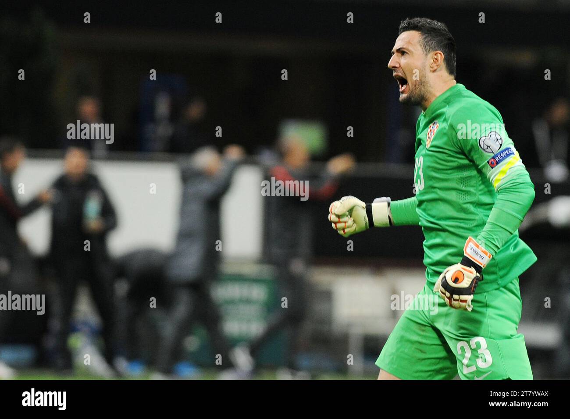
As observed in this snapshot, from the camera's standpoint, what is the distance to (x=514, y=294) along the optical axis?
5.11 m

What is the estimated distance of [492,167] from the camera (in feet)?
15.9

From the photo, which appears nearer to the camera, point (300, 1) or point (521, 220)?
point (521, 220)

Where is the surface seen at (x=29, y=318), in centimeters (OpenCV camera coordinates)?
(-288, 123, 1207)

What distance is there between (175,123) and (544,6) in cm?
615

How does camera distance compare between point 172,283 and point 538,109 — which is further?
point 538,109

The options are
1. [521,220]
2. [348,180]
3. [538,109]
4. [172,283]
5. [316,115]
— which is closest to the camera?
[521,220]

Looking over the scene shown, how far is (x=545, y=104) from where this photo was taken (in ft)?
52.4

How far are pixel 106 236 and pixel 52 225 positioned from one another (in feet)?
1.93

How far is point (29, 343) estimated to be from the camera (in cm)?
1211

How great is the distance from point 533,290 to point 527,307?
0.97ft

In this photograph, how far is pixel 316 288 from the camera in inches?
489

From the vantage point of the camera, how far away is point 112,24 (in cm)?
1623

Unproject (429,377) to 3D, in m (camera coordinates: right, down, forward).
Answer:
(0.71, 0.83, 5.29)

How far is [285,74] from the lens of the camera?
17.3 m

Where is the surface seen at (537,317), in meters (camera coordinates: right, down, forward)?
(2.87, 1.23, 12.20)

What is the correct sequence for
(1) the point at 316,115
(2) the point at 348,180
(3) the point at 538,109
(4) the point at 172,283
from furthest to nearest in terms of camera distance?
(1) the point at 316,115
(3) the point at 538,109
(2) the point at 348,180
(4) the point at 172,283

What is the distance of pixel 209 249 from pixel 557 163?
17.6ft

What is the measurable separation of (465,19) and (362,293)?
19.0ft

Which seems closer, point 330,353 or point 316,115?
point 330,353

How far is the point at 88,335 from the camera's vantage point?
467 inches

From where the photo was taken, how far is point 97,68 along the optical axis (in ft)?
60.0

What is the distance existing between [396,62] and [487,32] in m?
11.7
